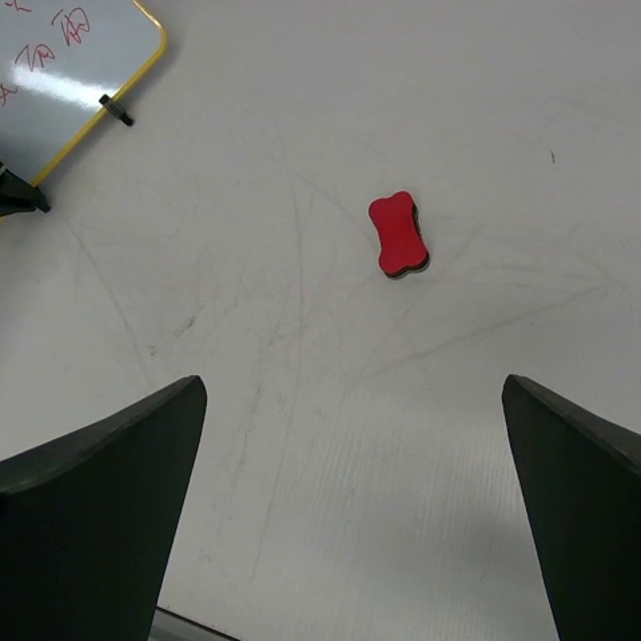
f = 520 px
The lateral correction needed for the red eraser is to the right.
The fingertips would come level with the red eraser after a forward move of 23.1 cm.
